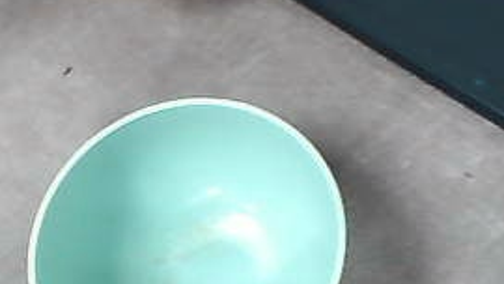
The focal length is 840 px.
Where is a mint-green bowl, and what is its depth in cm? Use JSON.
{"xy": [185, 255], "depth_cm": 36.2}
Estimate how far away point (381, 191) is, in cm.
34.9
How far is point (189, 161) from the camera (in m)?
0.353
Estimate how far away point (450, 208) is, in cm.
33.7
